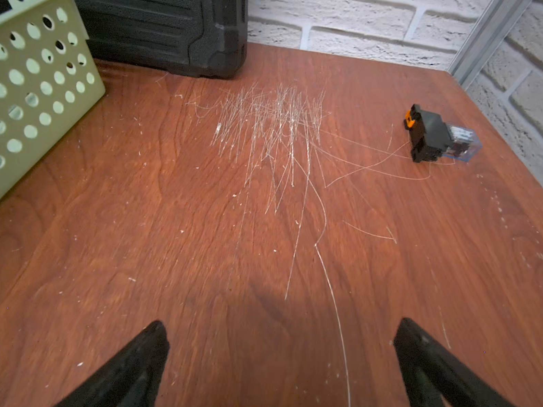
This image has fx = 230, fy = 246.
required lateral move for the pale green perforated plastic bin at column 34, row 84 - left
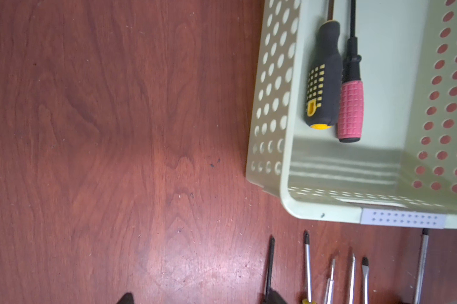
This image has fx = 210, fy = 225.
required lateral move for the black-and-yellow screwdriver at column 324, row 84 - right
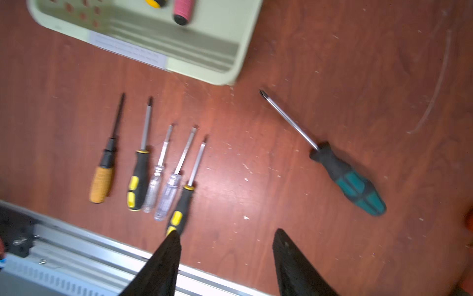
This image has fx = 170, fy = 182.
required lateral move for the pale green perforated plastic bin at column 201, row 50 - left
